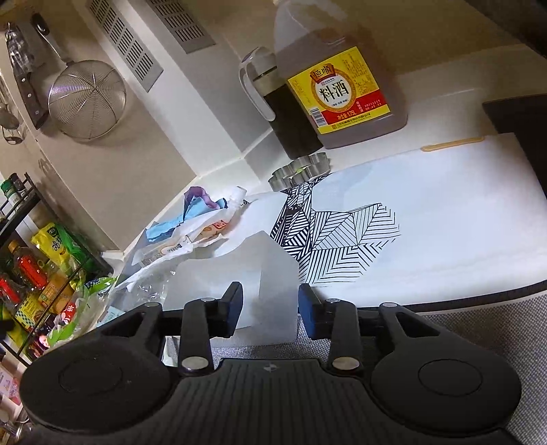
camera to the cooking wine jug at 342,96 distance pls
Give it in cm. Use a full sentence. The z-distance from the camera to the cooking wine jug at 342,96 is 28.7 cm.
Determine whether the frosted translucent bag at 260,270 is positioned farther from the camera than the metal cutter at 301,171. No.
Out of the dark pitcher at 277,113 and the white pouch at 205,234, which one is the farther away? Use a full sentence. Of the pair the dark pitcher at 277,113 and the white pouch at 205,234, the one farther out is the dark pitcher.
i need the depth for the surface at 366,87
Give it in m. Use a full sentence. Relative to the camera, the surface at 366,87 sits at a depth of 0.265 m.
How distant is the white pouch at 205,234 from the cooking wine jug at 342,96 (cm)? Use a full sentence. The straight-line distance between the cooking wine jug at 342,96 and the white pouch at 205,234 is 24.4 cm.
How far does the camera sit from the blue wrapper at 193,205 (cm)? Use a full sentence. From the viewpoint of this photo, the blue wrapper at 193,205 is 35.0 cm away.
